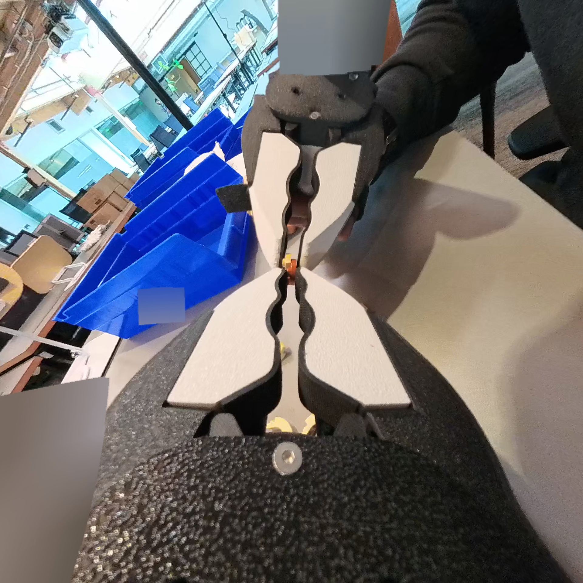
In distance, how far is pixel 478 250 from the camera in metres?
0.176

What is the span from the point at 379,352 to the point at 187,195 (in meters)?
0.452

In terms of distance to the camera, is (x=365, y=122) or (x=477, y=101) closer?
(x=365, y=122)

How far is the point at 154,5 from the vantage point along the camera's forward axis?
13.852ft

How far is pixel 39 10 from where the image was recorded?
147.50 inches

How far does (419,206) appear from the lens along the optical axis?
9.01 inches

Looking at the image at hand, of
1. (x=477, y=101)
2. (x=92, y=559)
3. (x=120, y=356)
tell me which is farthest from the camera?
(x=477, y=101)

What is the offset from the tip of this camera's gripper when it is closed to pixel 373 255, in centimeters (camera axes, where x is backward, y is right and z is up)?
(-8.3, 7.7, 2.2)

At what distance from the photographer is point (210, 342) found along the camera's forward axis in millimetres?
80

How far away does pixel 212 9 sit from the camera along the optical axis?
14.133ft

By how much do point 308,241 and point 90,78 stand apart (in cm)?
758.5

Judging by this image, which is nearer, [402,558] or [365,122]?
[402,558]

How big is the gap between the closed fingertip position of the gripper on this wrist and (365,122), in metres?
0.113

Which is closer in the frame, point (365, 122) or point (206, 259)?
point (365, 122)

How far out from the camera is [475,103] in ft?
4.727

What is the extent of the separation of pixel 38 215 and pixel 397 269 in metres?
7.143

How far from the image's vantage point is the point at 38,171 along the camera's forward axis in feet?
16.000

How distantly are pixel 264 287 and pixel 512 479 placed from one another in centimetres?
14.1

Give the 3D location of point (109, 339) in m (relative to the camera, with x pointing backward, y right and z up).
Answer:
(-0.473, -0.353, -0.092)

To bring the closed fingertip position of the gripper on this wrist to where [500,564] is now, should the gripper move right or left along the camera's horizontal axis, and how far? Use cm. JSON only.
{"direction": "right", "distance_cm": 3.3}

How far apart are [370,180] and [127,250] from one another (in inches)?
20.29

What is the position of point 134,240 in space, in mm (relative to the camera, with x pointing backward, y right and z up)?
(-500, -320, 104)

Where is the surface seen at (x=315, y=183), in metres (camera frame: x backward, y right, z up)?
(-0.159, 0.016, 0.070)

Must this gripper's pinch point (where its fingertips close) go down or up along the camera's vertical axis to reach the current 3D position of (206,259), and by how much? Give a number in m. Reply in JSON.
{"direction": "up", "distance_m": 0.026}

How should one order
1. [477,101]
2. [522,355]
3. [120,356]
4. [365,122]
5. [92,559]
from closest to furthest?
[92,559]
[522,355]
[365,122]
[120,356]
[477,101]

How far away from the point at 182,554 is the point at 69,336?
2.155 m

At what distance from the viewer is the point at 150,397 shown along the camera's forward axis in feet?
0.210
